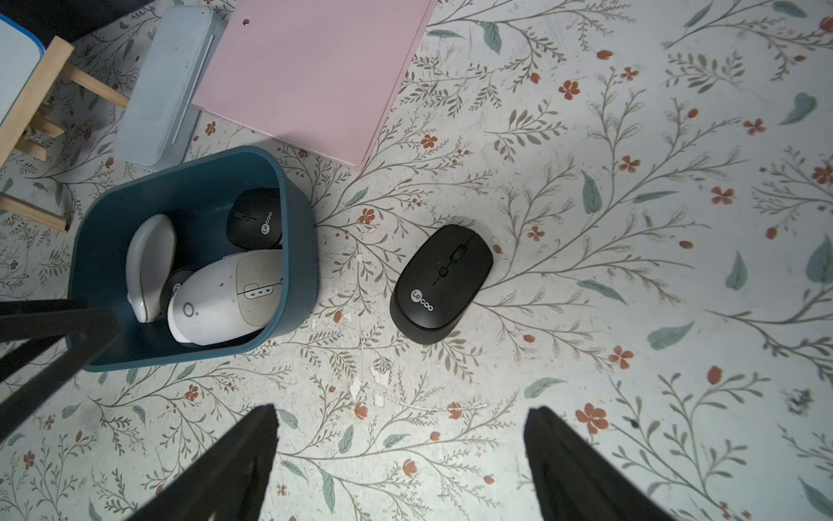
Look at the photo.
**Question:** How far off is the white mouse seen at column 227, row 301 from whoever took this picture?
**Answer:** 9.2 inches.

**Question:** Aligning with the pink folder. Lateral correction? Vertical correction?
**Answer:** Left 4.5 inches and up 4.4 inches.

**Question:** In the left-right direction, how far is the black mouse seen at column 444, row 275 from the fingers?
**Answer:** Right 1.2 inches.

**Question:** How far should the end effector advance along its axis to be level with the black mouse seen at column 444, row 275?
**Answer:** 5.4 inches.

